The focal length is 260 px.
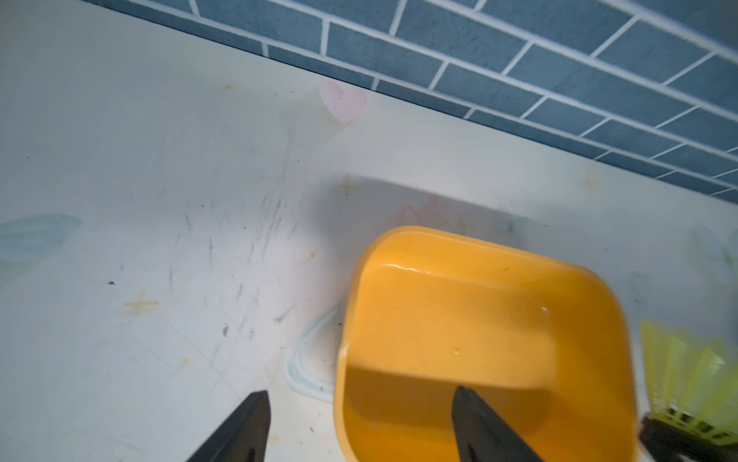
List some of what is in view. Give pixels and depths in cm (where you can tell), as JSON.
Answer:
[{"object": "blue brick wall", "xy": [559, 79], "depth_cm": 28.4}, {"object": "neon yellow-green shuttlecock", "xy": [687, 380]}]

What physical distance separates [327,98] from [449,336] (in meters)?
0.271

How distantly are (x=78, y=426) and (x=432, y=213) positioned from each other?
333 mm

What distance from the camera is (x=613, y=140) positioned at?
348 mm

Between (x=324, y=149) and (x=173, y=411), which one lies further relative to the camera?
(x=324, y=149)

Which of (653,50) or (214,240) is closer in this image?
(214,240)

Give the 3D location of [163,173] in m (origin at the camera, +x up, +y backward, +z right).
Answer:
(0.060, -0.228, -0.174)

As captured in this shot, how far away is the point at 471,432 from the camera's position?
7.7 centimetres

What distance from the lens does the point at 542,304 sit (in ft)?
0.948

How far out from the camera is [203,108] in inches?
9.87

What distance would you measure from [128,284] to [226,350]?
0.299 ft

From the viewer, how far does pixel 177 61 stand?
0.839ft

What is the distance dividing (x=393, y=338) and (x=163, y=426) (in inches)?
7.42

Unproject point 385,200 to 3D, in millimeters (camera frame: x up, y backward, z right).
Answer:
(46, -275, 27)

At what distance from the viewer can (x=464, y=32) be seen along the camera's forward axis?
0.251 metres

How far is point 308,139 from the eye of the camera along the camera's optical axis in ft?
0.887

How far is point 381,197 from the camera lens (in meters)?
0.275

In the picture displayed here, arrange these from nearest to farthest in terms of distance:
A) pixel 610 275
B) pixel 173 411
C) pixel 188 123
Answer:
pixel 173 411 < pixel 188 123 < pixel 610 275
